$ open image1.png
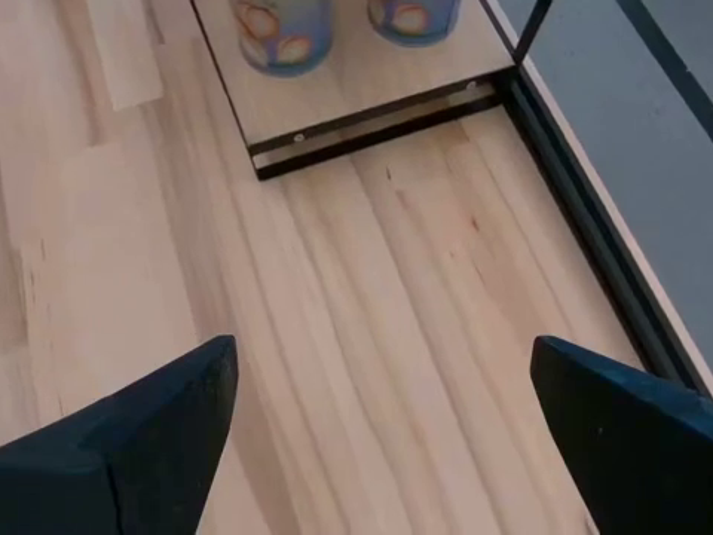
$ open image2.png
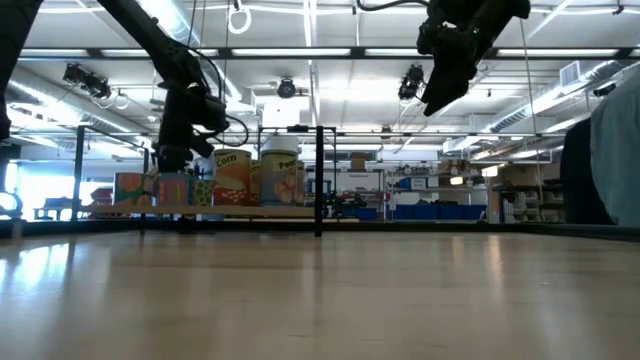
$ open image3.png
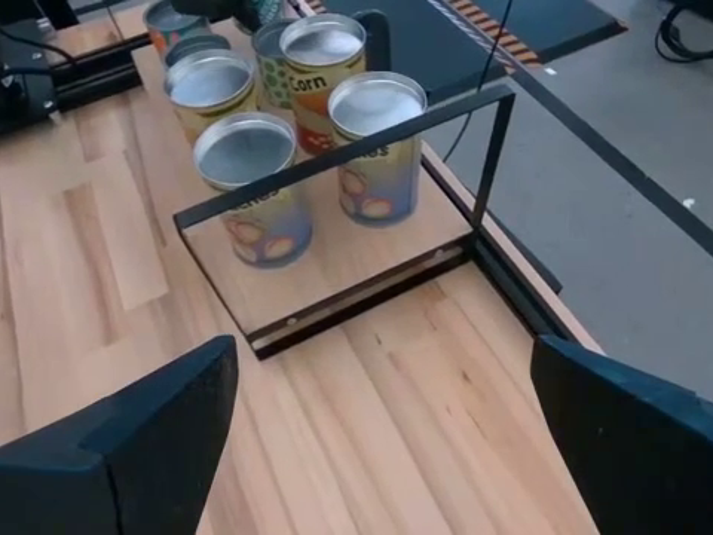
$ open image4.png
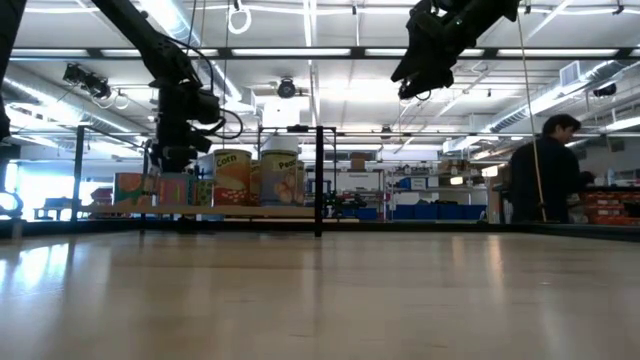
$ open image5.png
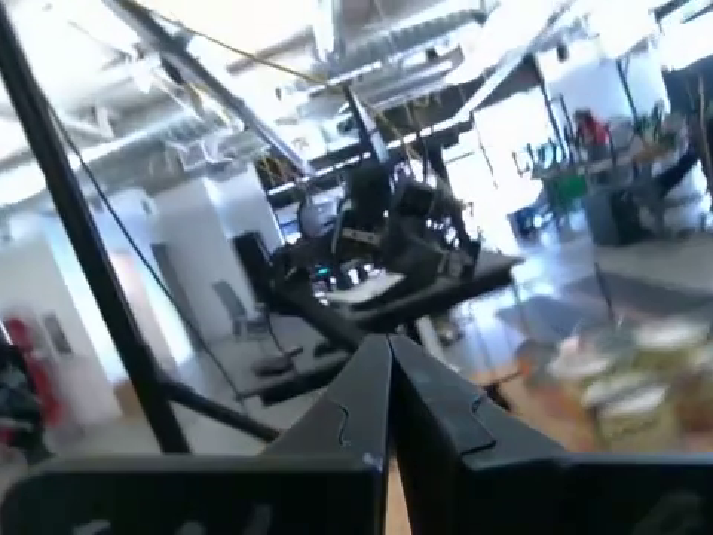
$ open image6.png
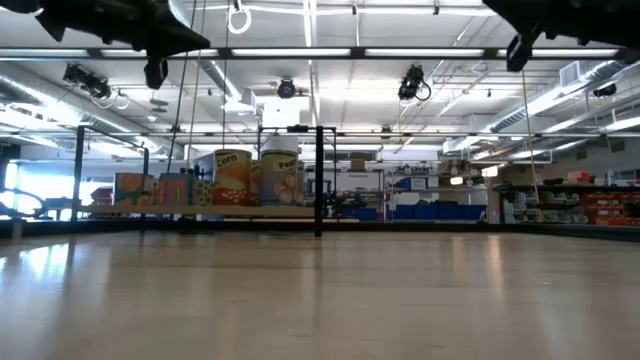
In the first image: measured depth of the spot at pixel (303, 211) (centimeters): 35.7
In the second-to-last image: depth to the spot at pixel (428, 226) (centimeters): 59.4
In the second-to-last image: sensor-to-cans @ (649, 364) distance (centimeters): 48.6
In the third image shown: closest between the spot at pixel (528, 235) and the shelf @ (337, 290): shelf @ (337, 290)
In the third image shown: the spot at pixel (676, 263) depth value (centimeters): 138.0
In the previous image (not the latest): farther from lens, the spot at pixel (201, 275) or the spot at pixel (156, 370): spot at pixel (201, 275)
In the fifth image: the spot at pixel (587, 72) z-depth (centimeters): 462.4
